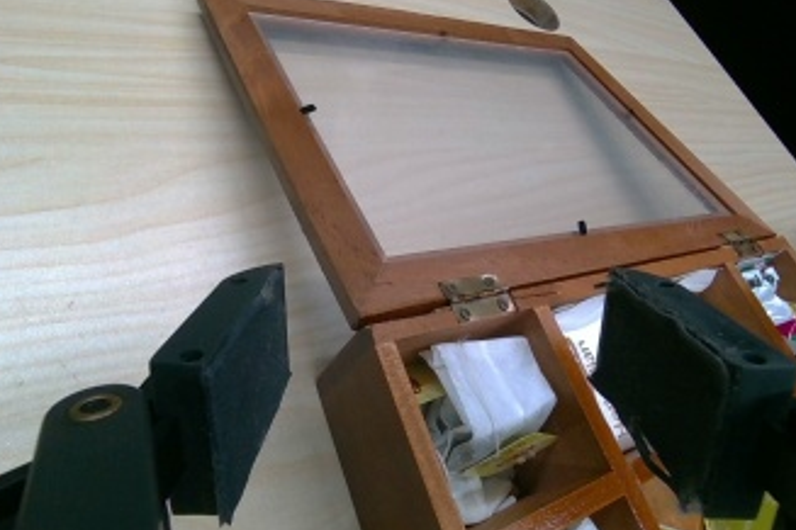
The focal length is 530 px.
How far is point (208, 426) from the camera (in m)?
0.069
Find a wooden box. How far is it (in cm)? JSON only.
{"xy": [478, 166], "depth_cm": 28.1}
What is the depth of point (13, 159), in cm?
18.1
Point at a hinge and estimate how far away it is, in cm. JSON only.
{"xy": [478, 295], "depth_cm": 17.2}
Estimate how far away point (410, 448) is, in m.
0.137
